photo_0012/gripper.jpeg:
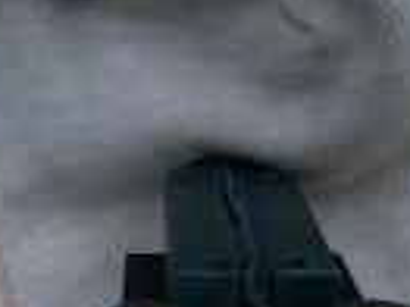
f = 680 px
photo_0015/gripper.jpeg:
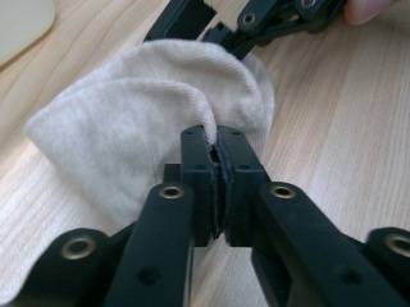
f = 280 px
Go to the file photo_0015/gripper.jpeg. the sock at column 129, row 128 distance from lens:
0.096 metres.
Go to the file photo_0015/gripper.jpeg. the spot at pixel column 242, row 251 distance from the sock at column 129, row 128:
0.069 metres.
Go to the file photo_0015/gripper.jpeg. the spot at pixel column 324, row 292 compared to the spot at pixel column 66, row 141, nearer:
The spot at pixel column 324, row 292.
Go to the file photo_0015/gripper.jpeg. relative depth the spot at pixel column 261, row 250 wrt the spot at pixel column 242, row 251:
-0.046 metres.
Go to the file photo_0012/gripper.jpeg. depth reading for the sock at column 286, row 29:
0.081 metres.
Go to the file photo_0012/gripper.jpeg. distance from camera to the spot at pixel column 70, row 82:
0.088 metres.
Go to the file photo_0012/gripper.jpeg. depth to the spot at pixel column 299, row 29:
0.080 metres.
